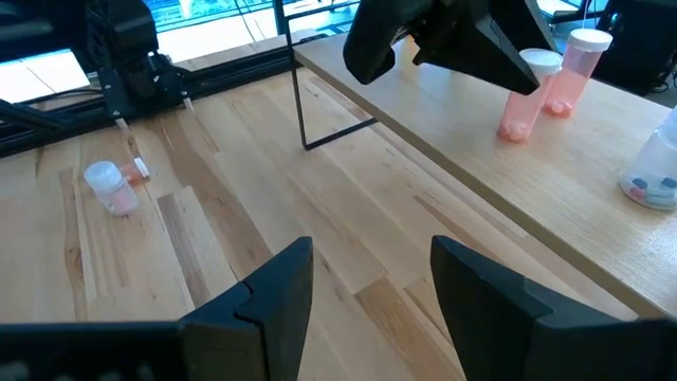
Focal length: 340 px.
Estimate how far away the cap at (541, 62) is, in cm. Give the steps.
Real span ≈ 2.3 cm
Edge pixels: (527, 62), (562, 62)
Span in pixels = 562 − 527 = 35 px
Distance = focal length × real span ÷ span in pixels = 340 × 2.3 ÷ 35 = 22.3 cm
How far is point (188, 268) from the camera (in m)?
0.356
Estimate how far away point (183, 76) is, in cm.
61.5
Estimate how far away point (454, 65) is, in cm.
24.3
